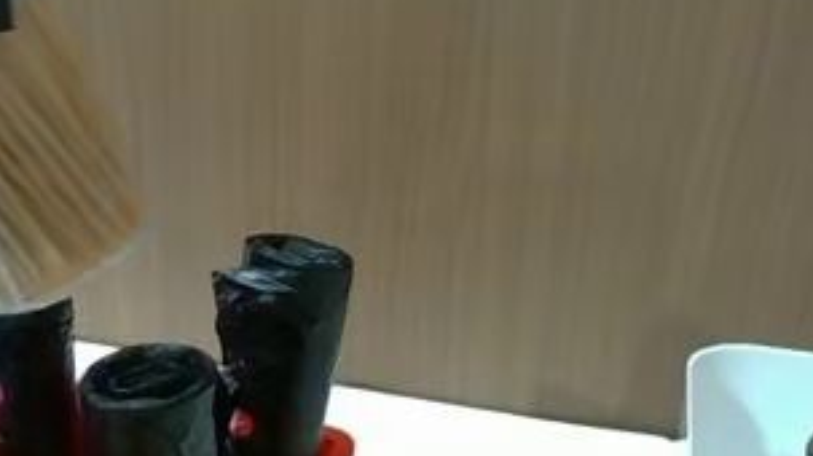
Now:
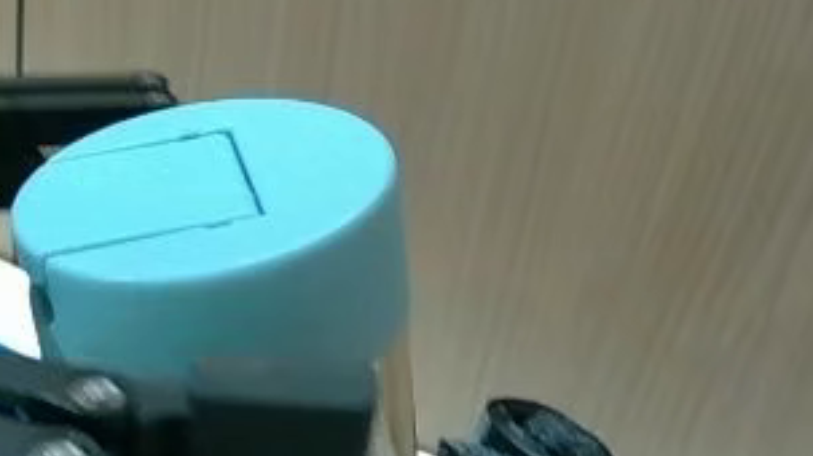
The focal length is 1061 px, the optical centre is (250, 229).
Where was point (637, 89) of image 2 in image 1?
[336, 5]
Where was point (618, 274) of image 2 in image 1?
[359, 165]
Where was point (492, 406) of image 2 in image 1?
[250, 240]
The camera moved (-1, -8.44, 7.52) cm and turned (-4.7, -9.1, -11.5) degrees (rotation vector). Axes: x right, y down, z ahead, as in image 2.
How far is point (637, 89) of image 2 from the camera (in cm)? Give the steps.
Same point in image 1: (336, 5)
Lens distortion: small
With the camera's turn undone = (336, 5) rotated by (4.7, 9.1, 11.5) degrees = (567, -55)
Shift in y = -55 - 89 = -144 px
Pixels from centre = -55 - 229 = -284 px
Depth = (focal length · move down - pixels from centre · move ahead) / shift = (1061 · (-8.44) - (-284) · 7.52) / (-144) = (-8954.84 - (-2135.68)) / (-144) = -6819.16 / (-144) = 47.4 cm
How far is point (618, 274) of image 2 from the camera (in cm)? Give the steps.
Same point in image 1: (359, 165)
Lens distortion: small
With the camera's turn undone = (359, 165) rotated by (4.7, 9.1, 11.5) degrees = (554, 115)
Shift in y = 115 - 274 = -159 px
Pixels from centre = 115 - 229 = -114 px
Depth = (focal length · move down - pixels from centre · move ahead) / shift = (1061 · (-8.44) - (-114) · 7.52) / (-159) = (-8954.84 - (-857.28)) / (-159) = -8097.56 / (-159) = 50.9 cm
